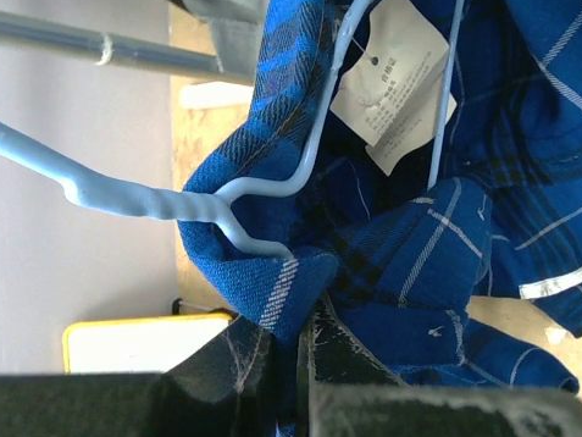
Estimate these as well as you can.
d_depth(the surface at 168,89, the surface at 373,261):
54.0 cm
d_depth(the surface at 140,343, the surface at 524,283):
25.5 cm
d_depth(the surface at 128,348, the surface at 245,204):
50.6 cm
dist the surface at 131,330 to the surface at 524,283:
46.8 cm
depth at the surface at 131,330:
61.3 cm
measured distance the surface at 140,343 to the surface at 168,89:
36.1 cm
